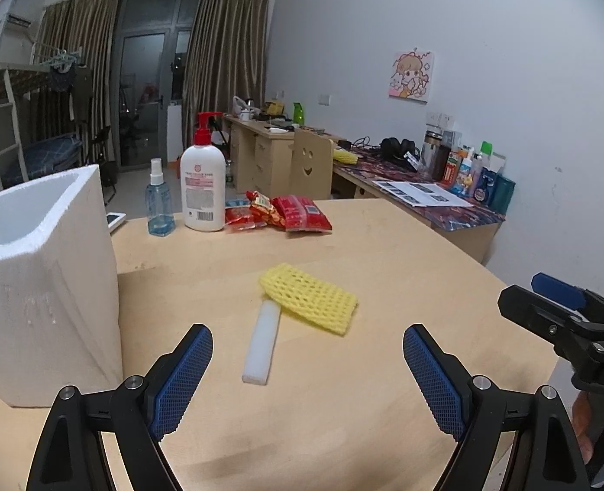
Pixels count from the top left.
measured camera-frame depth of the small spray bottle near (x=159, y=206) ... 38.5 cm
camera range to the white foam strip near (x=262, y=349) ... 24.1 cm
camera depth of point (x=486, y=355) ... 25.8 cm
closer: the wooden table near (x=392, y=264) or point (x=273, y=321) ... Point (x=273, y=321)
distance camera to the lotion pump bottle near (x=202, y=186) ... 39.0 cm
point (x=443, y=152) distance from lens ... 100.1 cm
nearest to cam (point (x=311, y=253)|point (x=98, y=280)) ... Point (x=98, y=280)
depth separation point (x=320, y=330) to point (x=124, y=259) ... 5.6 cm
